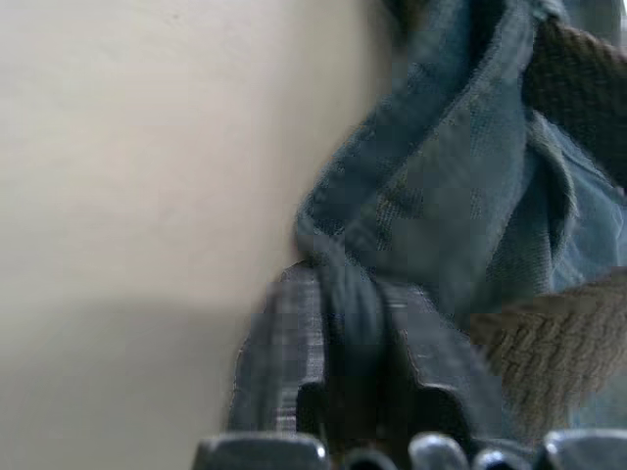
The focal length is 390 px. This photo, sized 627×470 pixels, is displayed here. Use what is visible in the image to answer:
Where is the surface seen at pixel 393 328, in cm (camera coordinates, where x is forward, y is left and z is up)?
(6.9, -1.4, -1.7)

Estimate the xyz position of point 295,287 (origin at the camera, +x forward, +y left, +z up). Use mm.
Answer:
(77, 4, -11)

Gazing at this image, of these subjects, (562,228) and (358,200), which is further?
(562,228)

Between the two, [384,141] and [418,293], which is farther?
[384,141]

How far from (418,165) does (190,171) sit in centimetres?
5.9

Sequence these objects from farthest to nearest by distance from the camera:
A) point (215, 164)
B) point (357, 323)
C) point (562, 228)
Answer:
1. point (562, 228)
2. point (215, 164)
3. point (357, 323)

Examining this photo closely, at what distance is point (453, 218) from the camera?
104mm

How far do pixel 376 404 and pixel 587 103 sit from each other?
0.402 feet

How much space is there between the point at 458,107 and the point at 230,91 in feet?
0.205

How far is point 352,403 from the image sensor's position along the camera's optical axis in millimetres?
69

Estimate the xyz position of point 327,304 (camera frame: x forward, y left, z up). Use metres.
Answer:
(0.072, -0.002, -0.013)

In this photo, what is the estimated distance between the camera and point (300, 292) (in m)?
0.075

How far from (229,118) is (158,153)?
21mm

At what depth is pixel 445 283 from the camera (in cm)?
10.1

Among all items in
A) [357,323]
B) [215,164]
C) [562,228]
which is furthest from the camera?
[562,228]

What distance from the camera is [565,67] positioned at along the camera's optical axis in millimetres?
125

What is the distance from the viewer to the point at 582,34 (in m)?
0.118

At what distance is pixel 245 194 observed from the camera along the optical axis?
0.099 meters

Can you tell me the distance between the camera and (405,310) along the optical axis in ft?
0.238

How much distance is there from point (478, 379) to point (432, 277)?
42 millimetres

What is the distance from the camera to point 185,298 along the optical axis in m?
0.086

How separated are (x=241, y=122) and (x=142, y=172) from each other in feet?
0.096
